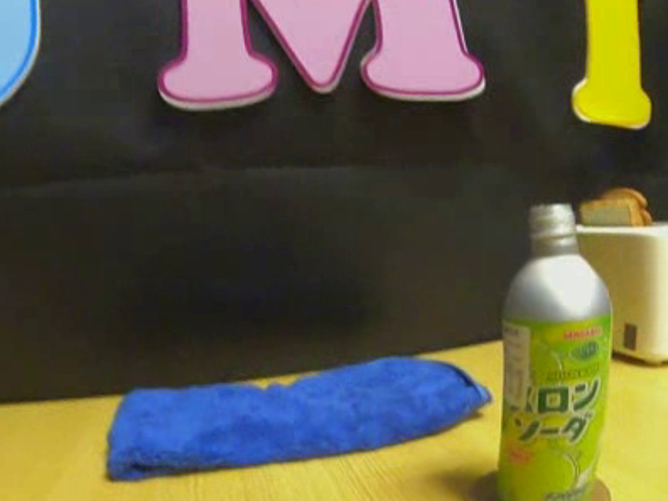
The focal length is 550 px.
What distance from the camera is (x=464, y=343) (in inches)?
25.21

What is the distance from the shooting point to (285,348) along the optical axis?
582mm

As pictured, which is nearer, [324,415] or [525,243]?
[324,415]

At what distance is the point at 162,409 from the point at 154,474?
4.16 inches

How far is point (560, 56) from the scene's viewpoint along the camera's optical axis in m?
0.600

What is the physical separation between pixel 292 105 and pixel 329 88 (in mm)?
45

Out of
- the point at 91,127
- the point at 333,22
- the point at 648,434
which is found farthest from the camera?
the point at 333,22

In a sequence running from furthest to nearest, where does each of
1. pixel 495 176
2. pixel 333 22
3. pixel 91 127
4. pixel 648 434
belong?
pixel 495 176 → pixel 333 22 → pixel 91 127 → pixel 648 434

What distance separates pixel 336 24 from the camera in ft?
1.747

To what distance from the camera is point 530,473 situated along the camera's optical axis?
10.25 inches

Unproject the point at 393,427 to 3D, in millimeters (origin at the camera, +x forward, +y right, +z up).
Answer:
(418, 54, -161)

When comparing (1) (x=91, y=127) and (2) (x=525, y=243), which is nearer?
(1) (x=91, y=127)

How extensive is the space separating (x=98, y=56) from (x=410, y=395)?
18.84 inches

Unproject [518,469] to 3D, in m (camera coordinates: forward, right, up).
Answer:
(0.267, 0.109, -0.132)

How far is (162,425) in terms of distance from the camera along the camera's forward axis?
1.339 feet

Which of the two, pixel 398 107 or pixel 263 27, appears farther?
pixel 398 107

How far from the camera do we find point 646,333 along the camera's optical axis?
522mm

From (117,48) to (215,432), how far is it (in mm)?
428

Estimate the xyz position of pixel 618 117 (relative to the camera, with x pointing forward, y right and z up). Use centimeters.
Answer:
(62.8, 38.4, 20.5)

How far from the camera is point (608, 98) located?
24.47 inches

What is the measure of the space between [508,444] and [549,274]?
10.8 centimetres

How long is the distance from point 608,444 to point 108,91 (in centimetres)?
56.9

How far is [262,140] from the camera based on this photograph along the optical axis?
1.763 feet
